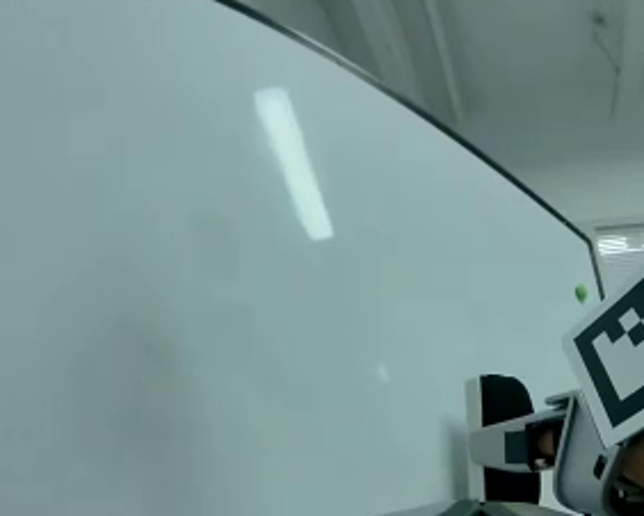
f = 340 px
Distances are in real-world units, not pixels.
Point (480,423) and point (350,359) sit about 4.2 in from each other.
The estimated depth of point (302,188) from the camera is 12.2 in.
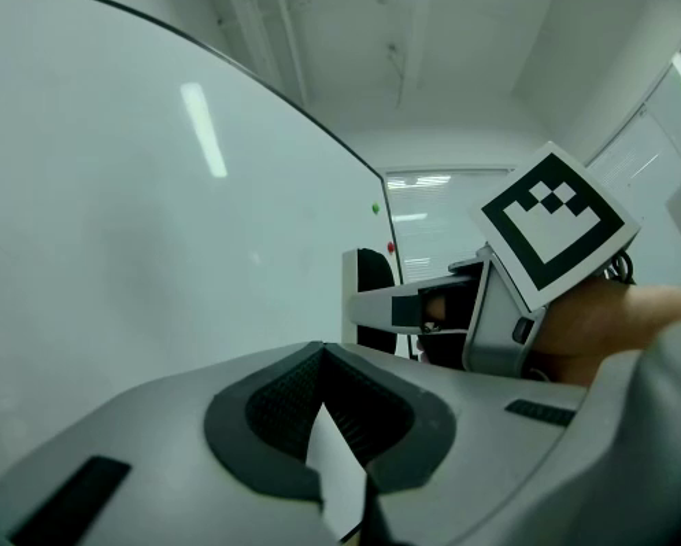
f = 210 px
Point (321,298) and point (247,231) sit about 5.8 in from each other.
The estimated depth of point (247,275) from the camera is 8.8 in.
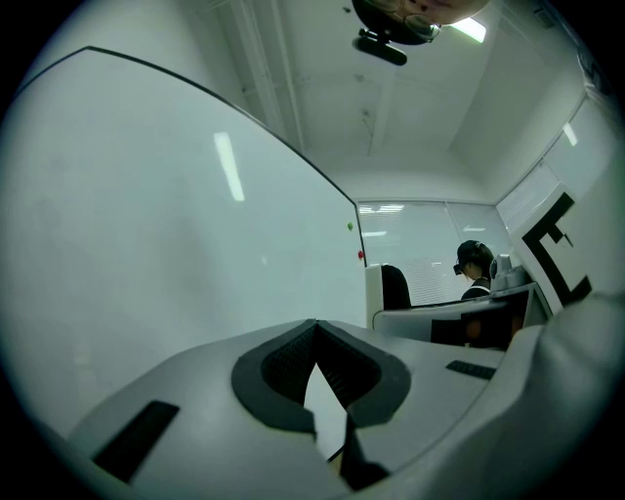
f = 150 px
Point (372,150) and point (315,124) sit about 35.5 in from each other.
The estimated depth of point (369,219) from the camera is 63.9 in.
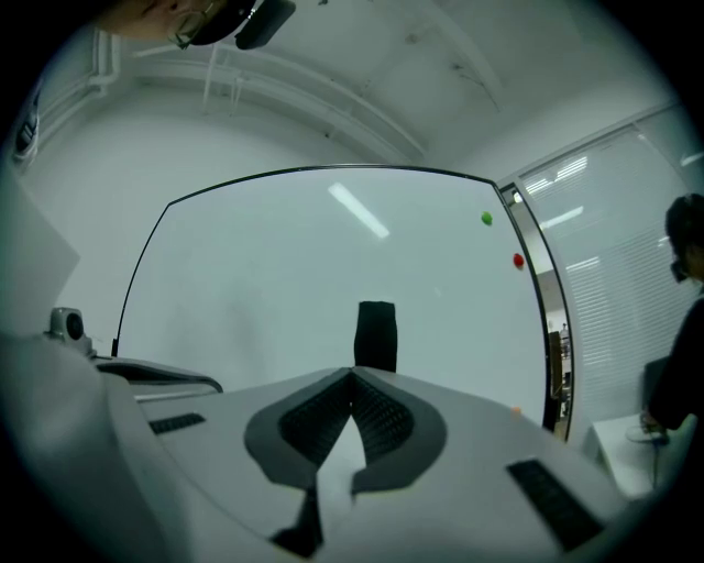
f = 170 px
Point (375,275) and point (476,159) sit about 69.2 in from each other.
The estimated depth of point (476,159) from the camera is 43.3 in.
